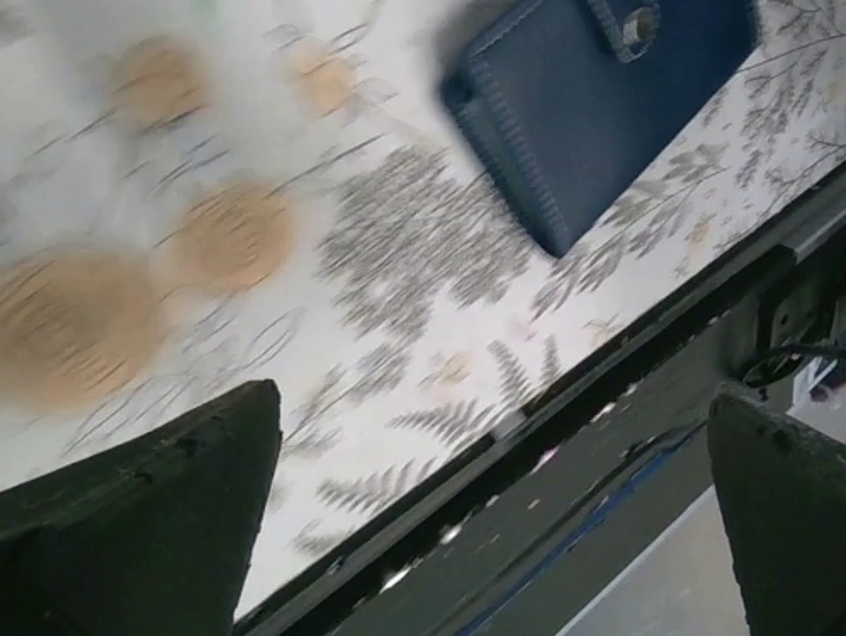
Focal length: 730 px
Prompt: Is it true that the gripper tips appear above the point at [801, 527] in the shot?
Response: yes

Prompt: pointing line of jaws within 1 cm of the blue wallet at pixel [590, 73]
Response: no

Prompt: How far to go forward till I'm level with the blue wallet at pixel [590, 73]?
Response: 10.0 cm

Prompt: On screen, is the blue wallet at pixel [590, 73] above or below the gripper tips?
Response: above

